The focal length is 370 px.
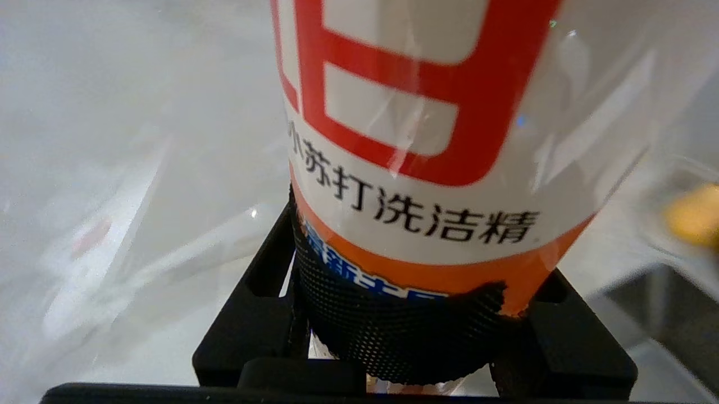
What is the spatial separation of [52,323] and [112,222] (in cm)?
17.9

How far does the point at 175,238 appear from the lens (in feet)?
1.430

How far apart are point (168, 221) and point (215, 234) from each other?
5.5 cm

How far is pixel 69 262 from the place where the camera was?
423mm

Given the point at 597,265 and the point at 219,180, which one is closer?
the point at 219,180

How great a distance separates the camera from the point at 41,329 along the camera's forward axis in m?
0.461

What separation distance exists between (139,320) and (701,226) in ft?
2.600

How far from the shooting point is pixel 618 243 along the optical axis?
568mm

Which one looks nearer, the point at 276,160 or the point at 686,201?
the point at 276,160

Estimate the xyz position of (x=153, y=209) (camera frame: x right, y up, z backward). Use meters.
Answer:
(-0.236, -0.002, -0.414)

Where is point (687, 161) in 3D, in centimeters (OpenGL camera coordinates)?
(49.9, 7.1, -55.3)

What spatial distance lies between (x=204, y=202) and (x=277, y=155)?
102 millimetres

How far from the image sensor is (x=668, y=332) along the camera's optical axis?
57.9 centimetres

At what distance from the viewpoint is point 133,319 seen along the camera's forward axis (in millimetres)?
484

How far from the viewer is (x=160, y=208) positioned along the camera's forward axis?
1.360 ft

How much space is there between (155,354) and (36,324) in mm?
145

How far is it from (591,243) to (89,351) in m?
0.762

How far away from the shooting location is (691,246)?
51.8 centimetres

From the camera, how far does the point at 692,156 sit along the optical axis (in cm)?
55.1

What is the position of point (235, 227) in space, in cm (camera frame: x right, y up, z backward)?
(-15.2, -2.4, -44.4)
